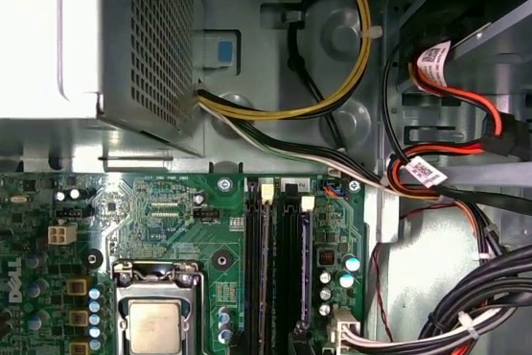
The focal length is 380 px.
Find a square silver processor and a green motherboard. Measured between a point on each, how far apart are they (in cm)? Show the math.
Square silver processor: at (154, 319), depth: about 21.3 cm
Green motherboard: at (39, 271), depth: about 21.9 cm
Offset in the image plane: about 7.3 cm
Depth offset = 21.9 - 21.3 = 0.6 cm
Distance = sqrt(offset in the image plane^2 + depth offset^2) = sqrt(7.3^2 + 0.6^2) = 7.3 cm
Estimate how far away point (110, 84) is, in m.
0.078
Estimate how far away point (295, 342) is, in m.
0.135
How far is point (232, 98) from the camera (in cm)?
22.3
